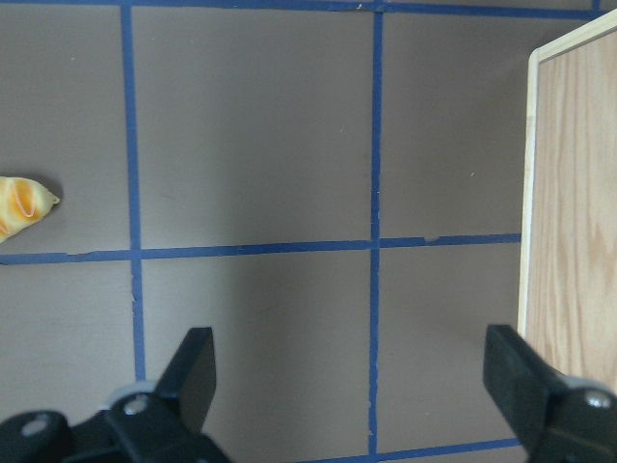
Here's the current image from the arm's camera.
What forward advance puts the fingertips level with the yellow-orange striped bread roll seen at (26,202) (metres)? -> 0.235 m
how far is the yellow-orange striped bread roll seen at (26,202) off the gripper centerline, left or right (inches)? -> left by 10.6 in
